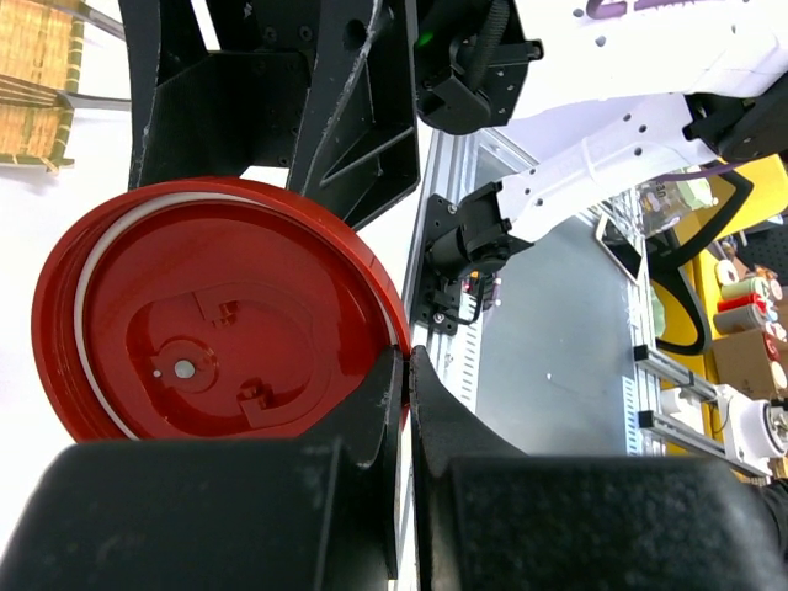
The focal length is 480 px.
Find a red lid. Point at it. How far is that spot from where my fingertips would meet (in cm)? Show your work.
Where the fingertips would meet: pixel (403, 358), depth ~ 14.9 cm
Red lid: pixel (222, 333), depth ~ 15.5 cm
Forward = object depth - fingertip depth = 15.5 - 14.9 = 0.6 cm
Right of the fingertips ~ -5.8 cm
Down from the fingertips ~ -0.7 cm
Distance = sqrt(forward**2 + right**2 + down**2) = sqrt(0.6**2 + (-5.8)**2 + (-0.7)**2) = 5.9 cm
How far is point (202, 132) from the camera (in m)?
0.188
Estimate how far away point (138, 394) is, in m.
0.164
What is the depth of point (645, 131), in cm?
41.4
